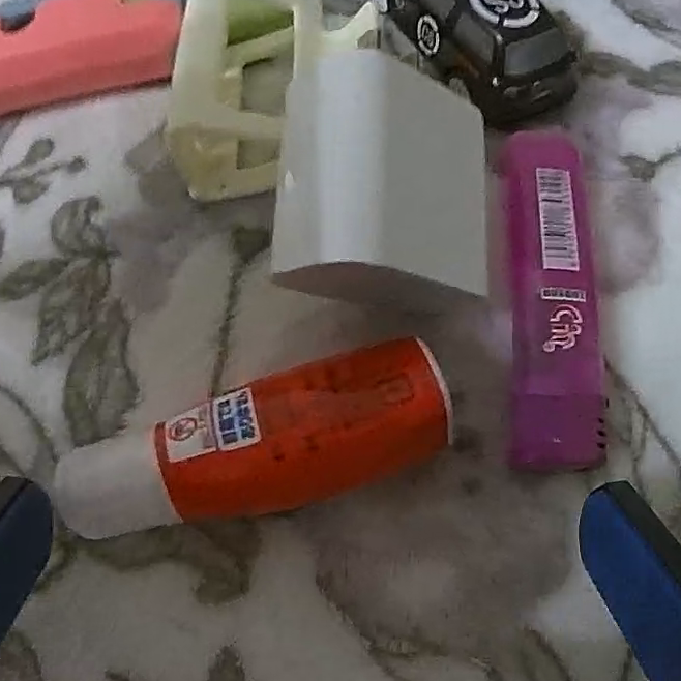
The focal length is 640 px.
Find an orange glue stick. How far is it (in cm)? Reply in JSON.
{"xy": [268, 446], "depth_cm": 10.6}
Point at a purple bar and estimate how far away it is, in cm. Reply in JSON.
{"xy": [554, 295], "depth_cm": 12.6}
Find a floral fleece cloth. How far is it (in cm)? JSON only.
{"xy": [195, 654], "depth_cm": 10.9}
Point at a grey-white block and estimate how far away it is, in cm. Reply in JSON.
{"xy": [383, 188], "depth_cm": 10.6}
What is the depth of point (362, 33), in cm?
13.3
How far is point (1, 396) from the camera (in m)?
0.133
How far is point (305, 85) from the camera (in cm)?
11.7
